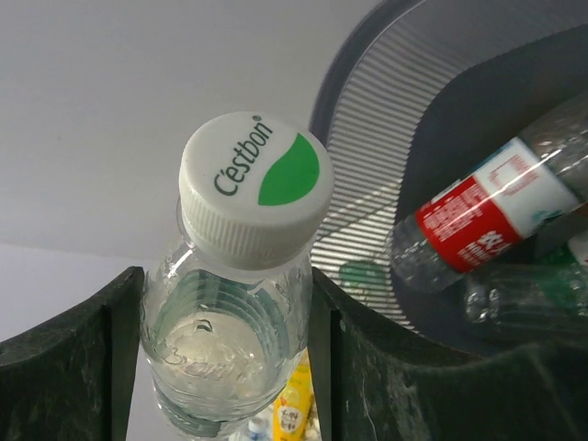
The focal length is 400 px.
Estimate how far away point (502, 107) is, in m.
0.334
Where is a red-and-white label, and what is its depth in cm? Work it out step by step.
Pixel: (489, 211)
Edge pixels: (470, 176), (519, 241)
Span in pixels = sqrt((519 - 470)**2 + (241 - 176)**2) = 81 px
Actual span ~ 5.6 cm
Distance = focal length * actual span / span in pixels = 400 * 5.6 / 81 = 27.7 cm
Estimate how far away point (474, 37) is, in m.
0.276
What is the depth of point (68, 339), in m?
0.081
